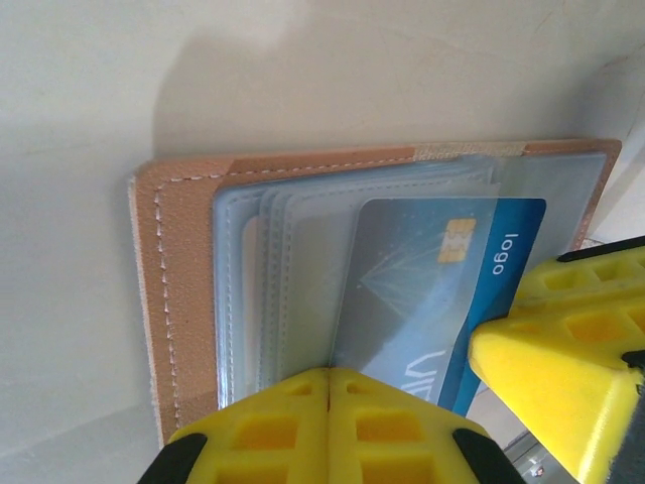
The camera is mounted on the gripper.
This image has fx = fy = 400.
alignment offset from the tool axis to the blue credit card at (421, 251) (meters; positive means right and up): [+0.021, +0.031]
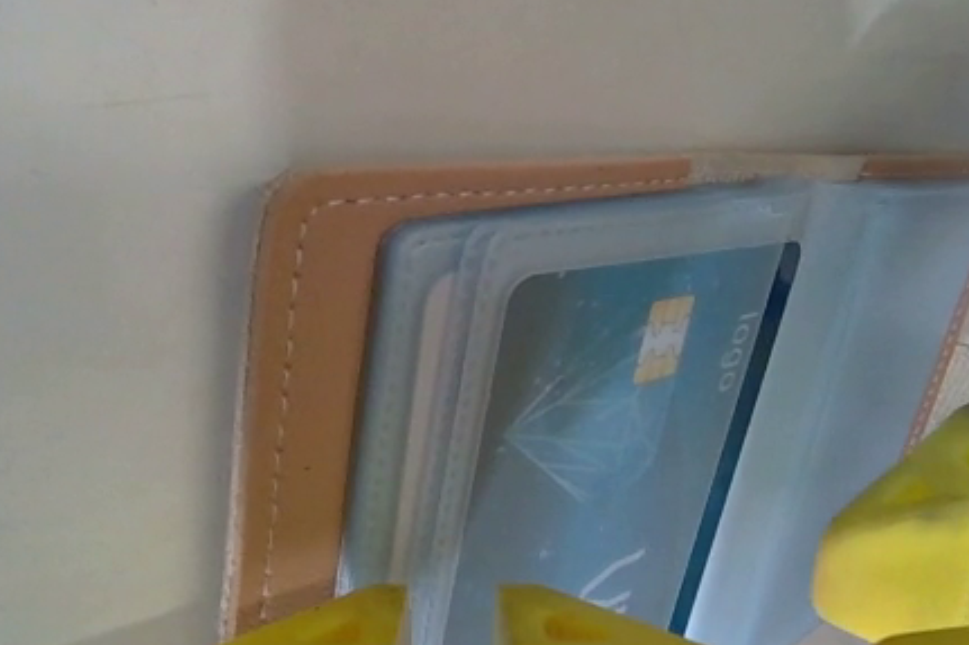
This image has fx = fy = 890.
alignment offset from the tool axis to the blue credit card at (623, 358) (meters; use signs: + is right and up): [+0.020, +0.021]
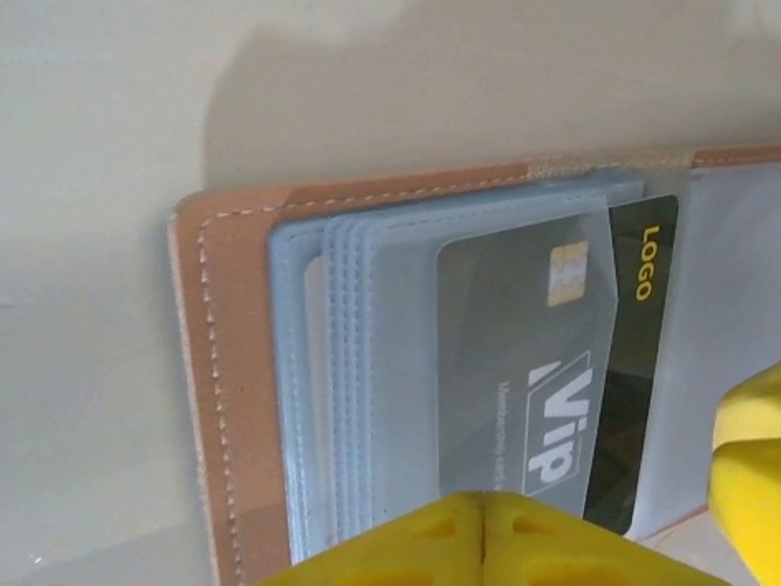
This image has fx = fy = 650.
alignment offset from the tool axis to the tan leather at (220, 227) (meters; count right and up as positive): [-0.037, +0.040]
